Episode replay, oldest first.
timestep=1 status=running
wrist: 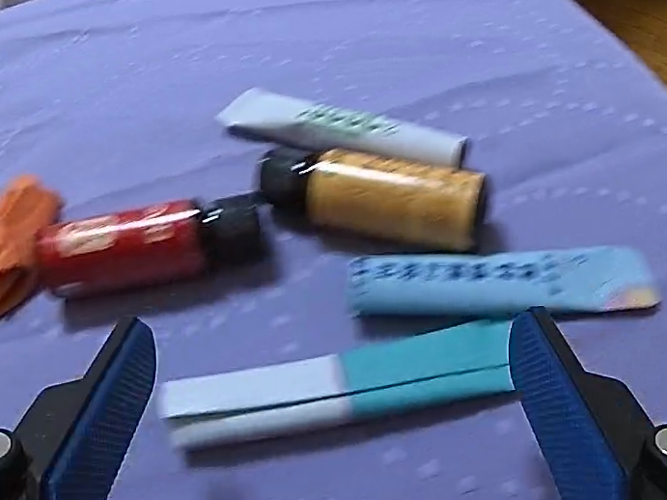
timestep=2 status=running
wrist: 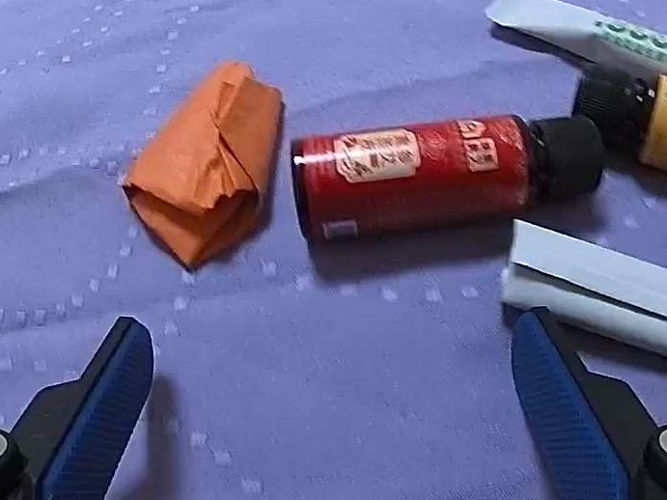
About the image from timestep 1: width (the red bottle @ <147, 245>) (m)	0.023
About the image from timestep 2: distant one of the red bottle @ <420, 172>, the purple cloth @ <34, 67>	purple cloth
